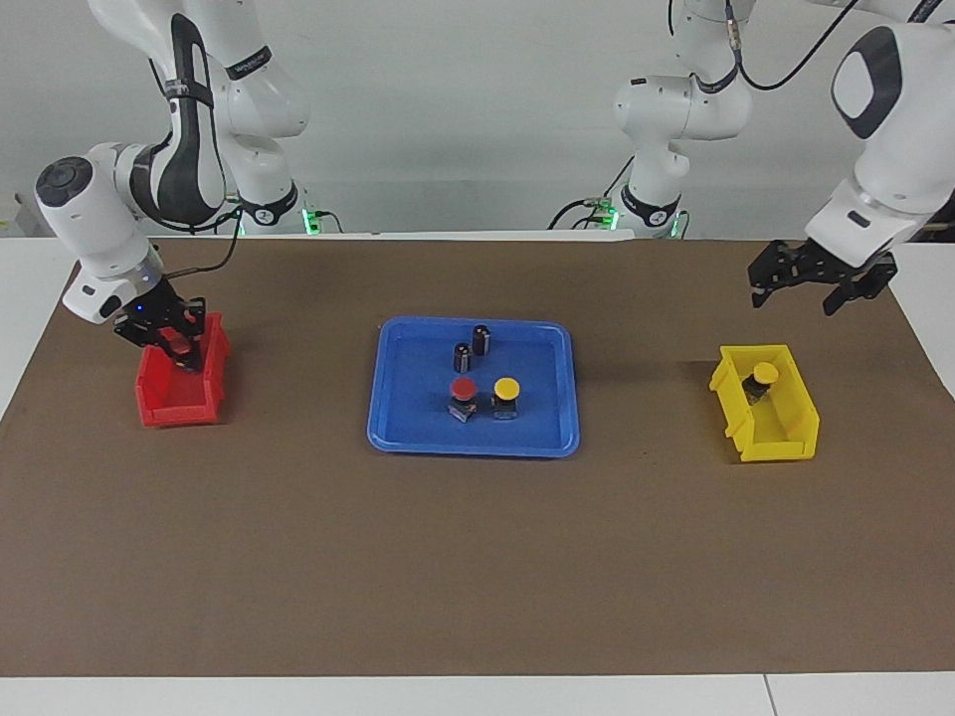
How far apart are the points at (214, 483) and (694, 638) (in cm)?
71.8
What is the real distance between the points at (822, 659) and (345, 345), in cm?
84.6
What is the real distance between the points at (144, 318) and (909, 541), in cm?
116.0
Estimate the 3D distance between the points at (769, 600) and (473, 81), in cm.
138.4
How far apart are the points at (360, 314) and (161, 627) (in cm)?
58.3
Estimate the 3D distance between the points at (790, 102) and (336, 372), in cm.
151.7
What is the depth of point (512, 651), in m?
0.799
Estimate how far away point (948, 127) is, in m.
0.526
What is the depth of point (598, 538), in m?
0.895
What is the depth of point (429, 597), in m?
0.840
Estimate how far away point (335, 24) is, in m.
1.497
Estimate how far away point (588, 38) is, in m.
1.549
